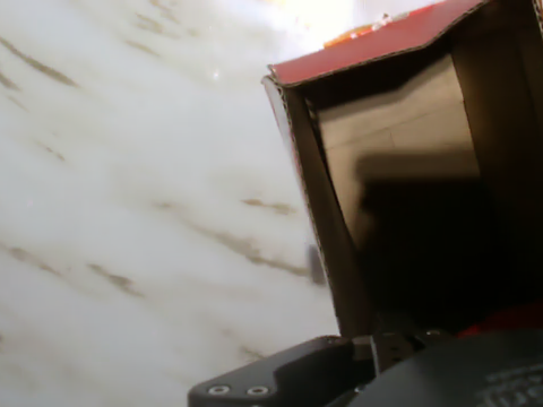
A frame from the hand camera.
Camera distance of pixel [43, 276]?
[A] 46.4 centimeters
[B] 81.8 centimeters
[A]

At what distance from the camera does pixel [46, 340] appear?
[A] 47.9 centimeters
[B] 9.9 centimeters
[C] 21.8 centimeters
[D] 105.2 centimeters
[A]

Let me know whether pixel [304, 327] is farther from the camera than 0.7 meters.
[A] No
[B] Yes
[A]

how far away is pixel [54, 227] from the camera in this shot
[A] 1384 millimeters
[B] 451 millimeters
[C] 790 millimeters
[B]

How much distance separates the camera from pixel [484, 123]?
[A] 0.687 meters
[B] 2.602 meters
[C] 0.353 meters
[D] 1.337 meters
[C]

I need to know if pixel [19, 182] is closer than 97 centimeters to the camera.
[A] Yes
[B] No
[A]

